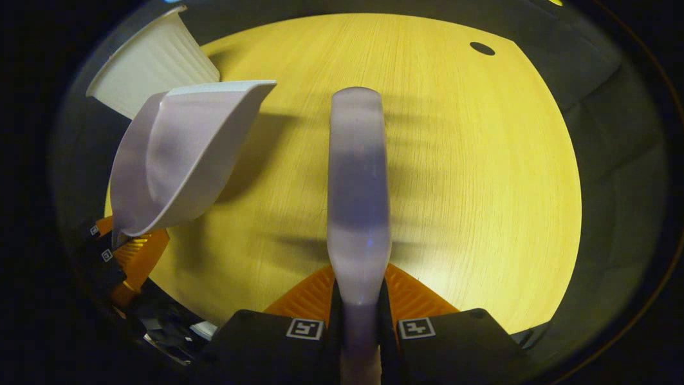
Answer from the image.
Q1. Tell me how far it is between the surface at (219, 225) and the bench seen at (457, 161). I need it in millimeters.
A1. 249

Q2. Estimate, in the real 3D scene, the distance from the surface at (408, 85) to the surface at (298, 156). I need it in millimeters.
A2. 145

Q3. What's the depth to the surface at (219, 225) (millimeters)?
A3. 193

